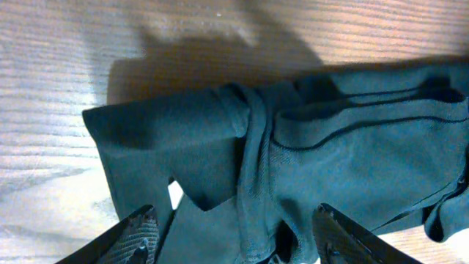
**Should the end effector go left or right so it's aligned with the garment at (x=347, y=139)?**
right

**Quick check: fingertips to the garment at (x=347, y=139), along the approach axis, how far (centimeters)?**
5.8

